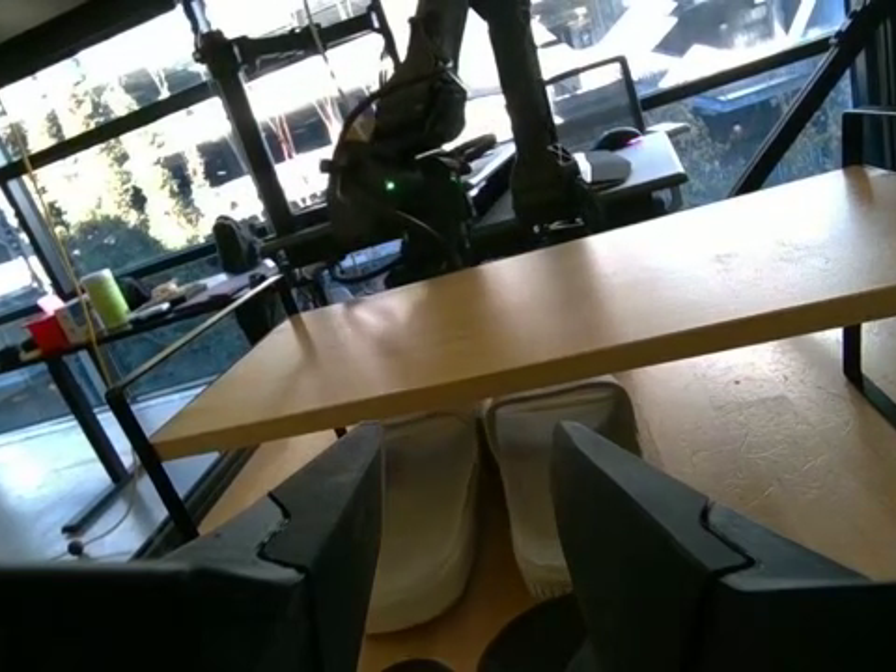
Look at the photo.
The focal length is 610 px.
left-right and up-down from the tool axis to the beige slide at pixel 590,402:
0.105 metres right, 0.120 metres down
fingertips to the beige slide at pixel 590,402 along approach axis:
0.270 metres
